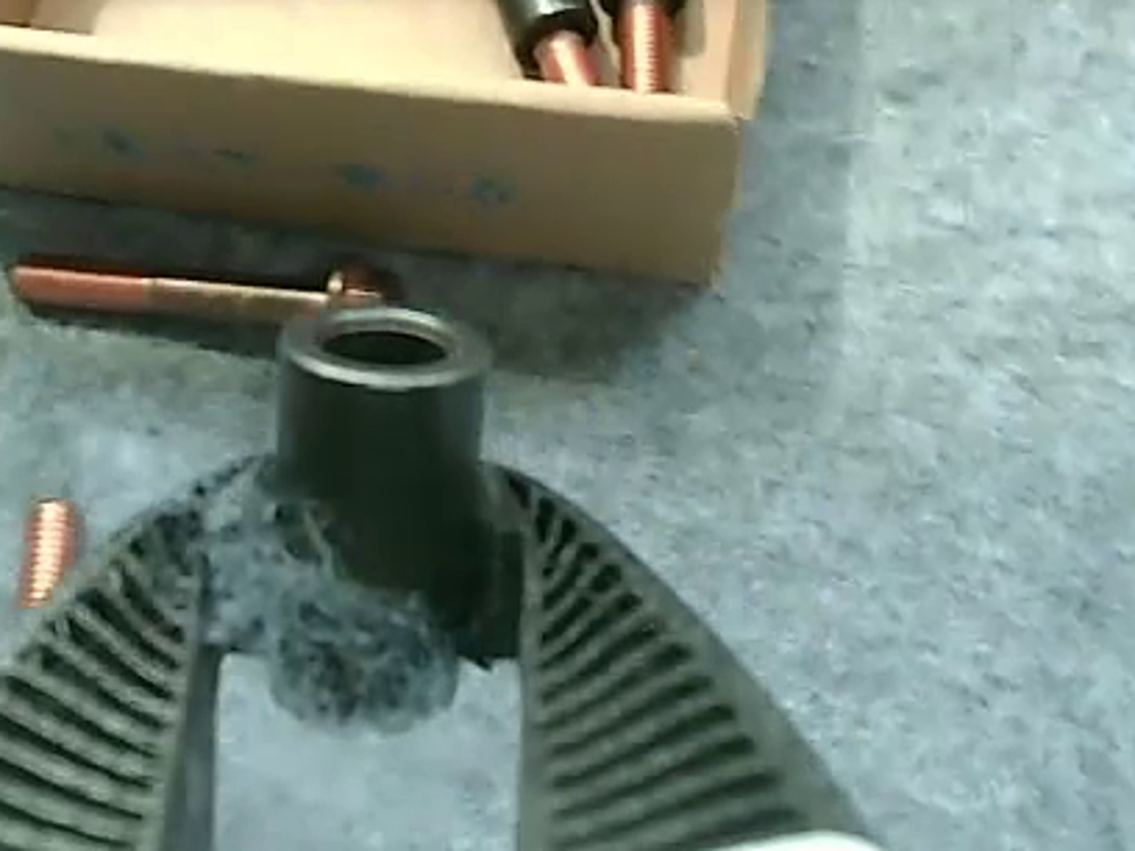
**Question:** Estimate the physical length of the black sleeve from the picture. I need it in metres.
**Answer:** Approximately 0.025 m.

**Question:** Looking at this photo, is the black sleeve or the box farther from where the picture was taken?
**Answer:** The farther one is the box.

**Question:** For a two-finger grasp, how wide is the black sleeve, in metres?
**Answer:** Somewhere near 0.017 m.

